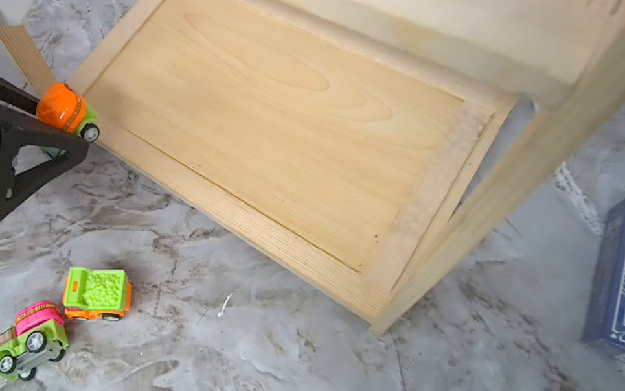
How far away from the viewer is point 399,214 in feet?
0.99

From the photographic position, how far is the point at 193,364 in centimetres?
26.8

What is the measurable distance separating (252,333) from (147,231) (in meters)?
0.10

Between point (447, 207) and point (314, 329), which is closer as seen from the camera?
point (314, 329)

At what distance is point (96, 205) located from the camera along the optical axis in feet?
1.02

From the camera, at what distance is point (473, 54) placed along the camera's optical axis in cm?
10.9

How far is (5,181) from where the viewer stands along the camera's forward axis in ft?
0.67

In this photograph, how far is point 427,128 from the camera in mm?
336

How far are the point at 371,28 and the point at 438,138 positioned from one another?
0.23 metres

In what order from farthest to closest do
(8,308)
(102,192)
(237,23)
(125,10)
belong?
(125,10) > (237,23) > (102,192) > (8,308)

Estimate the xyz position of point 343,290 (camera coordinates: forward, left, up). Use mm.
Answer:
(276, -16, -54)

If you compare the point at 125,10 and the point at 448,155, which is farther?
the point at 125,10

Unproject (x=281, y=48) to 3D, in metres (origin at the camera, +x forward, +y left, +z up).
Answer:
(0.360, 0.028, 0.107)

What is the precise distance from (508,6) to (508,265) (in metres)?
0.24

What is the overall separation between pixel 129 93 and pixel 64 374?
20.7cm

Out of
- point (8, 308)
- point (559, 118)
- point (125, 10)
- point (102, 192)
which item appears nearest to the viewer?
point (559, 118)

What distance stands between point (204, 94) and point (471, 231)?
0.24 meters

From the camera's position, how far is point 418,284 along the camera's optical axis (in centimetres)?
20.7

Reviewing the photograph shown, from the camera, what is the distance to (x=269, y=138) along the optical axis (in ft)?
1.06

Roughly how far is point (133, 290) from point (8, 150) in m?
0.13

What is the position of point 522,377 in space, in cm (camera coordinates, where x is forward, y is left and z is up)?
(28.8, -11.7, -10.0)

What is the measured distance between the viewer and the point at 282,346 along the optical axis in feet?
0.92
